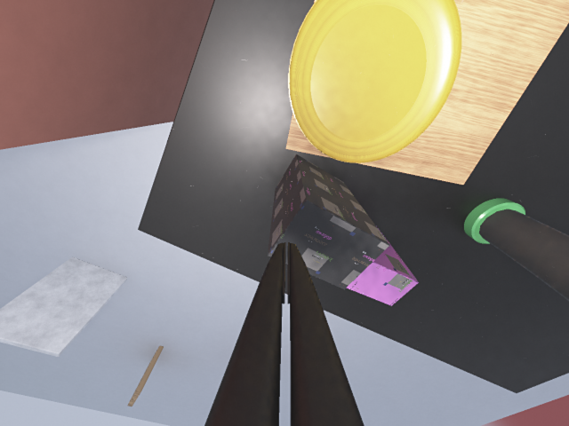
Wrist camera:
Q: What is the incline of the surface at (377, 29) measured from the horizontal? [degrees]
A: 0
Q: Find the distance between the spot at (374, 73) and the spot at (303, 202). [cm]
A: 23.6
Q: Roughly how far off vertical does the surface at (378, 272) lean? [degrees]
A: 90
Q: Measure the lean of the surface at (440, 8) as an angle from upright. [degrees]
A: 61
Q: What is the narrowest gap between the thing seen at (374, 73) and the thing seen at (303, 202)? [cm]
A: 2.5
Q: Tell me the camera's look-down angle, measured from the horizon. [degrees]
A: 62
